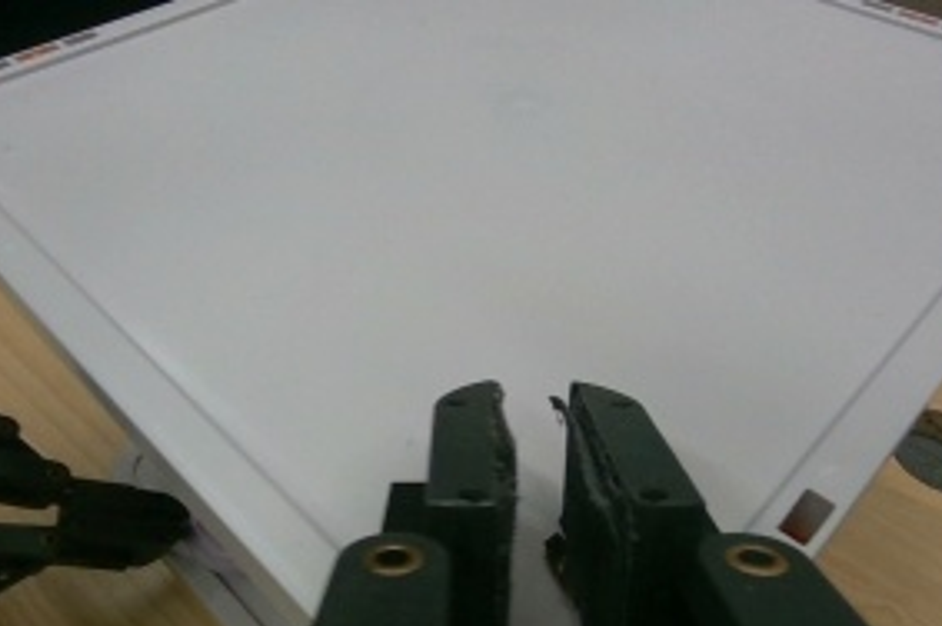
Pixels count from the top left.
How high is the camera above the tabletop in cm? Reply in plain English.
The lens's height over the tabletop is 26.6 centimeters.
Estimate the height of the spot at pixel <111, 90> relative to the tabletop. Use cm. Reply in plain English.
The spot at pixel <111, 90> is 17.0 centimeters above the tabletop.
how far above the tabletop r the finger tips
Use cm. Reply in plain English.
The fingertips are 17.6 centimeters off the tabletop.
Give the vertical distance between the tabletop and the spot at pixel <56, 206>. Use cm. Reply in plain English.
The spot at pixel <56, 206> is 16.9 centimeters above the tabletop.
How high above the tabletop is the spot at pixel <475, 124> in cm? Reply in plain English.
Measured up from the tabletop, the spot at pixel <475, 124> is at 16.9 centimeters.
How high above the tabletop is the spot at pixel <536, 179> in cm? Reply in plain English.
The spot at pixel <536, 179> is 16.9 centimeters above the tabletop.
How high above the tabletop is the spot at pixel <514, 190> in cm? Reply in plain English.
The spot at pixel <514, 190> is 16.9 centimeters above the tabletop.
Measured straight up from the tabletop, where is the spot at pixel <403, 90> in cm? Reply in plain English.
The spot at pixel <403, 90> is 17.0 centimeters above the tabletop.
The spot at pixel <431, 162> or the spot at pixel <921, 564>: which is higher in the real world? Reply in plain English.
Of the spot at pixel <431, 162> and the spot at pixel <921, 564>, the spot at pixel <431, 162> is higher.
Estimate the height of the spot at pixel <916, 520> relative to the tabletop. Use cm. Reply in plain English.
Relative to the tabletop, the height of the spot at pixel <916, 520> is 0.0 centimeters.
